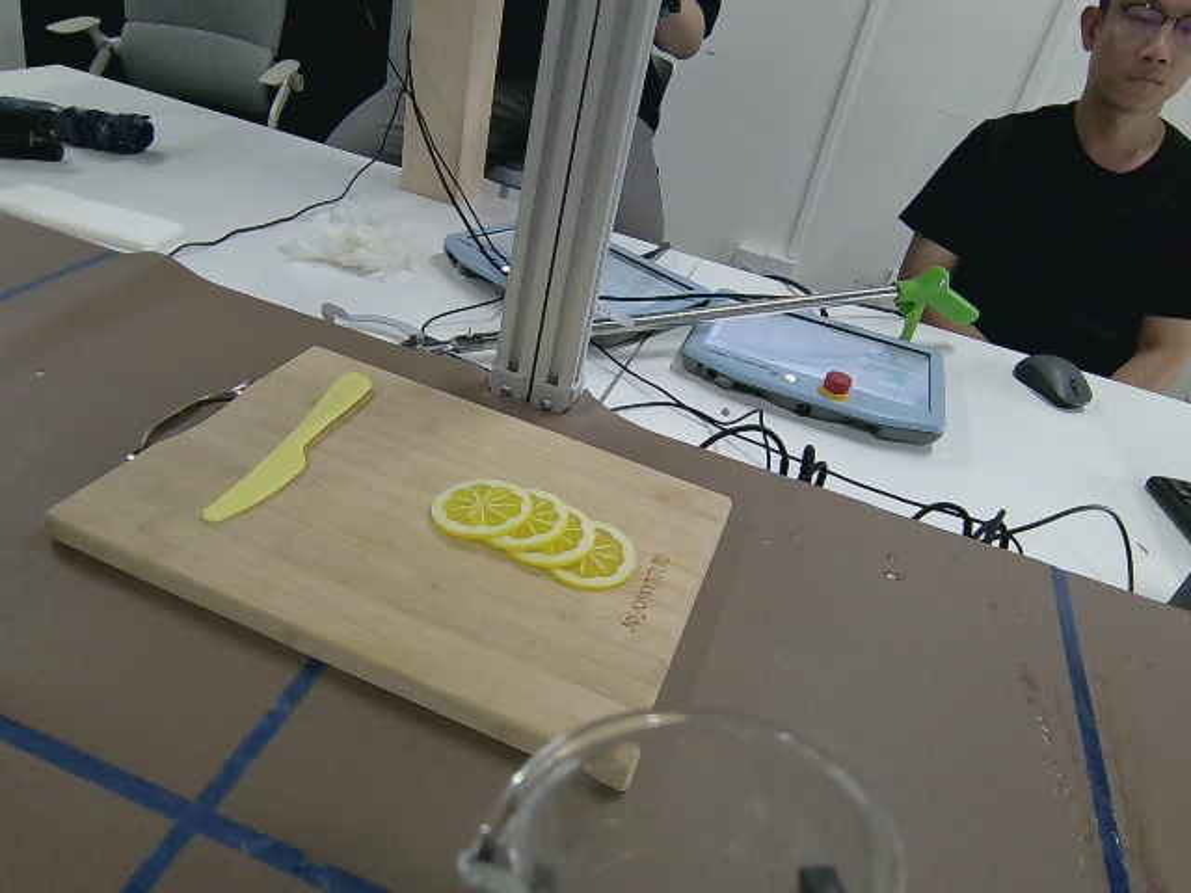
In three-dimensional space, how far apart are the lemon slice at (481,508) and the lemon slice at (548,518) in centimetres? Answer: 4.0 centimetres
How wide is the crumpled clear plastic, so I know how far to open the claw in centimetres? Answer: 12.5 centimetres
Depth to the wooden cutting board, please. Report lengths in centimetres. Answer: 46.2 centimetres
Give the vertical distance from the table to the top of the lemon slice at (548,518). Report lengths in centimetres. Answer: 3.0 centimetres
